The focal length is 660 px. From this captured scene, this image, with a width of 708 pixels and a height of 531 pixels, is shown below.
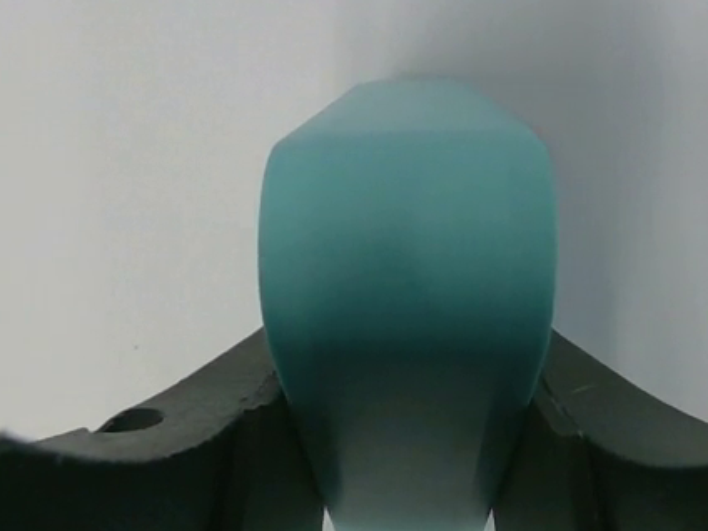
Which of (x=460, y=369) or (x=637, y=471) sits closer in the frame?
(x=637, y=471)

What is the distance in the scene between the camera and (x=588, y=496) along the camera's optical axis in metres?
0.06

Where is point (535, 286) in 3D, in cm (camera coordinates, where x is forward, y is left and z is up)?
(7.7, -2.1, -0.2)

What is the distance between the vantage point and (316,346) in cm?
8.2

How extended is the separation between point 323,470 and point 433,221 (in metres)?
0.04

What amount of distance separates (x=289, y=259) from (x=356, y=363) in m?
0.01

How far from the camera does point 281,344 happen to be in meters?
0.08

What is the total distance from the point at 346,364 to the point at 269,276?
1.4 cm

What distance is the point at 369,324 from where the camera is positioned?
80mm

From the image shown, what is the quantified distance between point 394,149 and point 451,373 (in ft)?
0.09

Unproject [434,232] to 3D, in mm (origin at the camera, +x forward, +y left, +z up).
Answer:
(76, -9, 4)

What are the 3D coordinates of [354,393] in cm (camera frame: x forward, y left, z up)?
(8.7, -0.1, -1.5)

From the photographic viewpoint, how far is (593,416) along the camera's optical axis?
0.248 feet

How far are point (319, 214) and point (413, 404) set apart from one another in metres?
0.03

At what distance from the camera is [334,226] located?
3.01 inches

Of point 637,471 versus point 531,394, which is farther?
point 531,394

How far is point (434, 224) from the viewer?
75 millimetres

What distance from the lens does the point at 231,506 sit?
0.226 feet

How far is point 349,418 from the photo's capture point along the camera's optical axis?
0.297 ft
